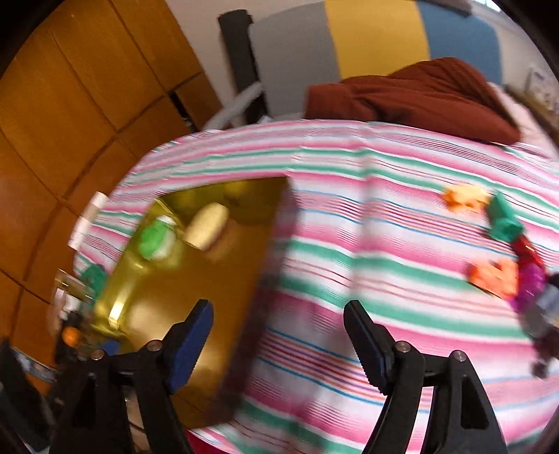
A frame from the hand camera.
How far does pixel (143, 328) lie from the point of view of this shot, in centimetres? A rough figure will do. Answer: Roughly 26 cm.
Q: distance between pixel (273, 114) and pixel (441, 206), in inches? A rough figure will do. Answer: Roughly 38 in.
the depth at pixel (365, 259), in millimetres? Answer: Roughly 213 mm.
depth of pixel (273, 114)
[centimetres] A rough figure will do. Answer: Roughly 93 cm.
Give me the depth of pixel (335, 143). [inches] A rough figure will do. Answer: Roughly 13 in.
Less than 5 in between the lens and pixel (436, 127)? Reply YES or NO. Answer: NO.
